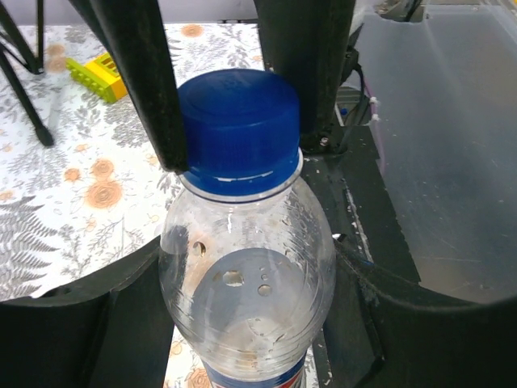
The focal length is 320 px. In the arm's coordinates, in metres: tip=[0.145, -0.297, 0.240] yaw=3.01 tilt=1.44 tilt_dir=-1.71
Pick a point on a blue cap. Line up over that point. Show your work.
Blue cap: pixel (241, 112)
Going straight down, the gripper lands at: (249, 235)
Offset right in the picture: about -0.005 m
Offset up in the picture: about -0.015 m (measured parallel to the ground, though from here the point appears above the landing spot)
Picture right, in the arm's axes = (cos(yaw), sin(yaw)) = (cos(3.01), sin(3.01)) = (-0.991, 0.131)
Picture up, in the arm's axes = (-sin(yaw), cos(yaw)) = (-0.131, -0.991)
Move = offset right * picture right + offset up * picture up = -0.005 * (-0.991, 0.131) + (-0.015) * (-0.131, -0.991) = (0.007, 0.014) m
Goal = tip + move = (0.145, -0.297) + (0.007, 0.014) = (0.152, -0.283) m
Distance to move = sqrt(0.007^2 + 0.014^2) = 0.016 m
Already lined up (within 0.02 m)? 0.016 < 0.02, so yes
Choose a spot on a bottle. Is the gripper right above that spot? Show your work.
Bottle: pixel (248, 258)
Going straight down, the gripper lands at: (249, 235)
Offset right in the picture: about -0.002 m
Offset up in the picture: about -0.033 m
Picture right, in the arm's axes = (cos(yaw), sin(yaw)) = (cos(3.01), sin(3.01)) = (-0.991, 0.131)
Picture up, in the arm's axes = (-sin(yaw), cos(yaw)) = (-0.131, -0.991)
Move = offset right * picture right + offset up * picture up = -0.002 * (-0.991, 0.131) + (-0.033) * (-0.131, -0.991) = (0.006, 0.032) m
Goal = tip + move = (0.145, -0.297) + (0.006, 0.032) = (0.151, -0.265) m
Distance to move = sqrt(0.006^2 + 0.032^2) = 0.033 m
Lined up (within 0.02 m)? 0.033 >= 0.02, so no
